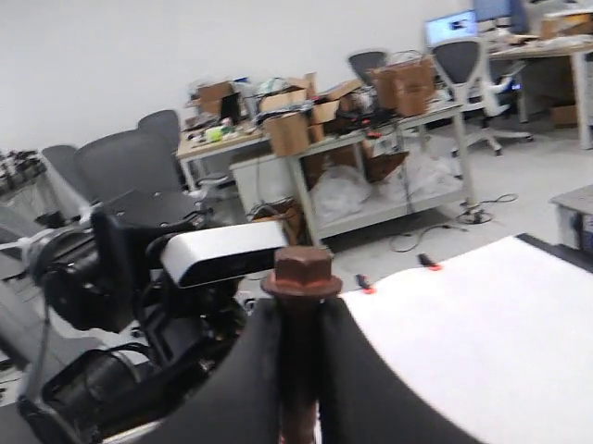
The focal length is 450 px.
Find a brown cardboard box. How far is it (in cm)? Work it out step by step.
Position in the image: (287, 129)
Edges: (284, 116), (293, 154)
Span in the image = √((293 - 284)² + (154 - 116)²) = 39 px
True span ≈ 20.1 cm
Depth = focal length × true span / span in the image = 450 × 20.1 / 39 = 231.9 cm
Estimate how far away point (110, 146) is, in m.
2.317
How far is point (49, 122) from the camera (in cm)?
354.3
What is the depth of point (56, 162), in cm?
263.6
